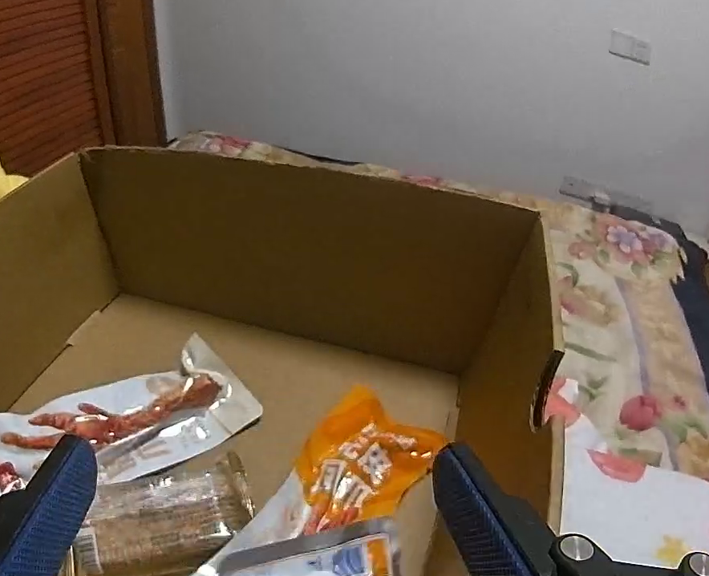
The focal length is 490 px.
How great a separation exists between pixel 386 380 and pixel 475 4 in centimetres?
170.8

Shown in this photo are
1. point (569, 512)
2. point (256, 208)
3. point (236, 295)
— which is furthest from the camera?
point (236, 295)

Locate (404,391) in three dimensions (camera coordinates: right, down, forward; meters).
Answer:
(0.032, 0.064, 0.302)

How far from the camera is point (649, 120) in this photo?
1.589 meters

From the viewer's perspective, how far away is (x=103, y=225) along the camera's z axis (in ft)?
1.078

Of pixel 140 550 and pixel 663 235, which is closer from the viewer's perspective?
pixel 140 550

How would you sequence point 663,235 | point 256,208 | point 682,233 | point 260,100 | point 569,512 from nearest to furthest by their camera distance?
point 569,512 → point 256,208 → point 663,235 → point 682,233 → point 260,100

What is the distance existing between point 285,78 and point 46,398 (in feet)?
6.227

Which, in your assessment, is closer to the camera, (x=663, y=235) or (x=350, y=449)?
(x=350, y=449)

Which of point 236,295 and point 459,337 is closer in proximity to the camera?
point 459,337

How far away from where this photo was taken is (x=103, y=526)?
0.185 meters

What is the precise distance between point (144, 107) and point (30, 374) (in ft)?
6.497

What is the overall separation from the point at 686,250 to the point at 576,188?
0.831 meters

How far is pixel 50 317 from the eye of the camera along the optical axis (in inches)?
11.44

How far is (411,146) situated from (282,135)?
1.841 ft

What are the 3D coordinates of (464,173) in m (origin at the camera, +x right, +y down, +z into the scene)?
(0.463, -0.466, 1.967)

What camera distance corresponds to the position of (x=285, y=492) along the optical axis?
218 mm

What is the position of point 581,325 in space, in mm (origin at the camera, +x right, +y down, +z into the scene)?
(414, 62, 828)

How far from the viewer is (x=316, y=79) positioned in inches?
74.23

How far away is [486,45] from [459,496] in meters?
1.865

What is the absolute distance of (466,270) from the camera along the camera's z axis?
273 mm

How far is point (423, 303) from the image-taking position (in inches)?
11.56

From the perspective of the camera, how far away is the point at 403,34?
168.9cm
